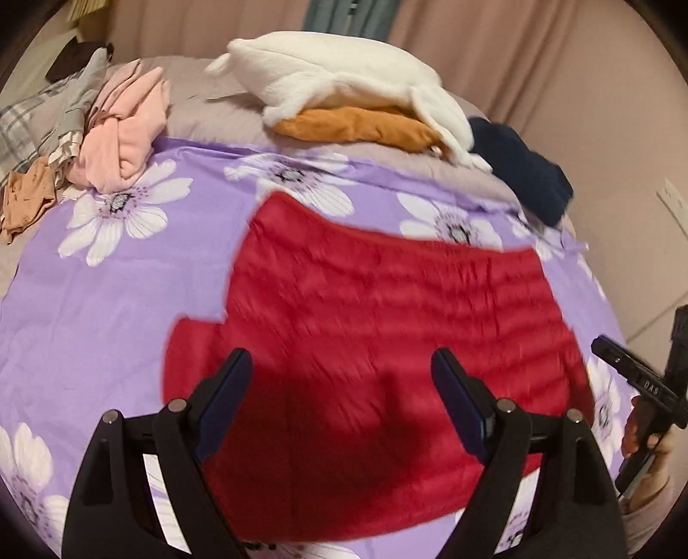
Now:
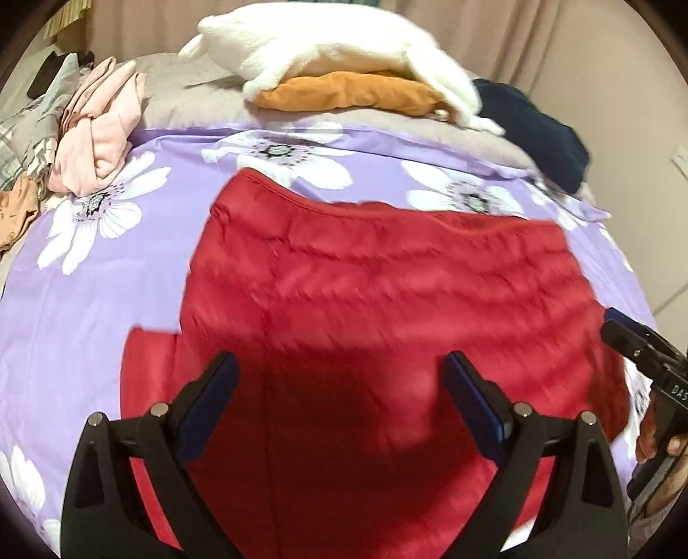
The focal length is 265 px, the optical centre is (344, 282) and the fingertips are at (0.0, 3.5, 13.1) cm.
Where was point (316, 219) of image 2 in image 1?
[331, 237]
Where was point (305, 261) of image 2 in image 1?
[320, 270]
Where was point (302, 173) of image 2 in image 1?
[312, 199]
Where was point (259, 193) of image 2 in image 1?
[289, 212]
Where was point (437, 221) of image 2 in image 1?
[425, 247]
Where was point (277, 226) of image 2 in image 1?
[302, 240]
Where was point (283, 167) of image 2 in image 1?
[296, 192]
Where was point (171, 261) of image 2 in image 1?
[198, 266]
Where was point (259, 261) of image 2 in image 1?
[286, 267]
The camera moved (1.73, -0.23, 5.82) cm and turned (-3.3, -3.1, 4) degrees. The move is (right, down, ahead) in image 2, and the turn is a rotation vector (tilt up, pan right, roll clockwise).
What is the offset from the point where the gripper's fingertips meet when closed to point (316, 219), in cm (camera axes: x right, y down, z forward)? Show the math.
In image 1: (331, 237)
Lens distortion: small
Corrected for the turn = (331, 237) rotated by (3.3, 3.1, -4) degrees = (342, 222)
Shift in x = 342 - 316 = 26 px
Pixels from centre = 342 - 344 = -2 px
Depth = (focal length * move right - pixels from centre * move ahead) / shift = (265 * 1.73 - (-2) * 5.82) / 26 = (458.45 - (-11.64)) / 26 = 470.09 / 26 = 18.1 cm
Right of the camera = (x - centre x) * depth / focal length = (316 - 344) * 18.1 / 265 = -1.9 cm
Down from the camera = (y - centre y) * depth / focal length = (219 - 282) * 18.1 / 265 = -4.3 cm
From the fingertips = (right, down, depth) - fingertips = (-1.9, -4.3, 18.1) - (0.0, 3.5, 13.1) = (-1.9, -7.8, 5.0) cm
Between the fingers? no
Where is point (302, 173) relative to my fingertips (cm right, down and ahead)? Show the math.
In image 1: (312, 199)
Lens distortion: small
Corrected for the turn = (312, 199) rotated by (3.3, 3.1, -4) degrees = (320, 184)
Shift in x = 320 - 302 = 18 px
Pixels from centre = 320 - 344 = -24 px
Depth = (focal length * move right - pixels from centre * move ahead) / shift = (265 * 1.73 - (-24) * 5.82) / 18 = (458.45 - (-139.68)) / 18 = 598.13 / 18 = 33.2 cm
Right of the camera ~ -5.7 cm
Down from the camera ~ -14.5 cm
From the fingertips = (right, down, depth) - fingertips = (-5.7, -14.5, 33.2) - (0.0, 3.5, 13.1) = (-5.7, -18.0, 20.1) cm
Between the fingers? no
